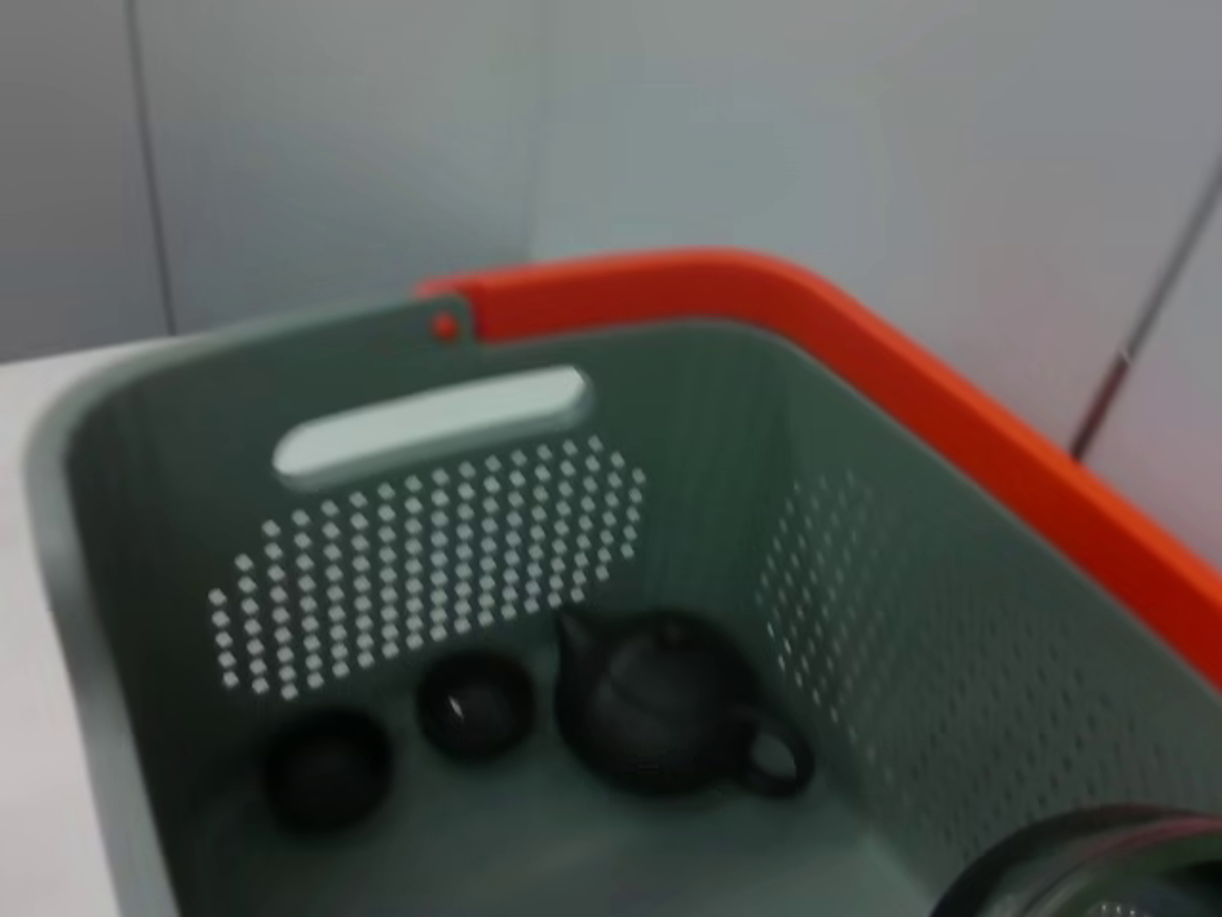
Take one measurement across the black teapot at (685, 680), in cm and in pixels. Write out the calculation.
Real span ≈ 6.7 cm
Edges: (684, 792), (687, 614)
Apparent span = √((687 - 684)² + (792 - 614)²) = 178 px
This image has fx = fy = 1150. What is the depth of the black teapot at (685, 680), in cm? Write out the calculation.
Distance = focal length · real span / apparent span = 1150 · 6.7 / 178 = 43.3 cm
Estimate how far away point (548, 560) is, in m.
0.459
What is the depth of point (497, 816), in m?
0.441
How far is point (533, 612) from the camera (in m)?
0.469
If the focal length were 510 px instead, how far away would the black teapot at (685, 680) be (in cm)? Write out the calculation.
Distance = focal length · real span / apparent span = 510 · 6.7 / 178 = 19.2 cm
